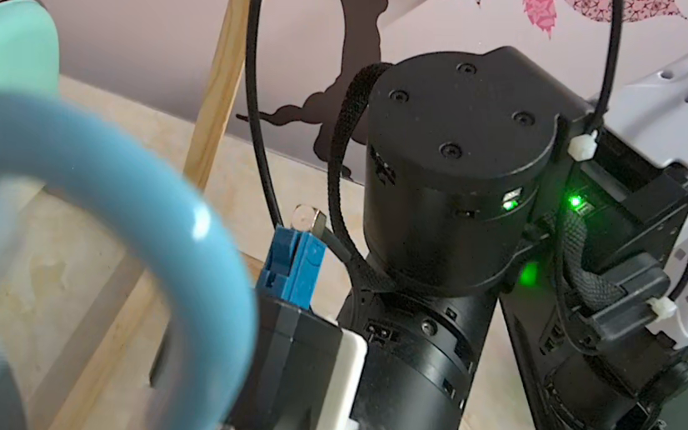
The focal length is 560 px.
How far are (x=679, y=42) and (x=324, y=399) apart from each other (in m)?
0.775

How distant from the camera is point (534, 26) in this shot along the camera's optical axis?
716 millimetres

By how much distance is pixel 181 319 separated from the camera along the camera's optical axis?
0.062m

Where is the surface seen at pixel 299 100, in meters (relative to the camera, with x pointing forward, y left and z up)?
(0.777, 0.065, 0.154)

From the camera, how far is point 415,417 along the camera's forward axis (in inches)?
8.10

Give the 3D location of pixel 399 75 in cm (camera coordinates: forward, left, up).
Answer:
(19.6, -1.9, 4.7)

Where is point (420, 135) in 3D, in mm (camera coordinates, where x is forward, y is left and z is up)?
(182, -24, 25)

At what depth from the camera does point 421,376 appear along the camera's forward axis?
0.213 m

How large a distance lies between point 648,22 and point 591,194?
1.866 ft

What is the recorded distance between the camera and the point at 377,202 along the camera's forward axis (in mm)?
202

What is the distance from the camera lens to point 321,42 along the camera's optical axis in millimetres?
725

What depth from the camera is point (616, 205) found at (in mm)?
255

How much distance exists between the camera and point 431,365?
0.712ft

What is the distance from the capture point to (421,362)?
0.215 metres

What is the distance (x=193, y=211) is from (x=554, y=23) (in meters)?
0.748

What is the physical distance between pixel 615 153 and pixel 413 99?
0.126 m
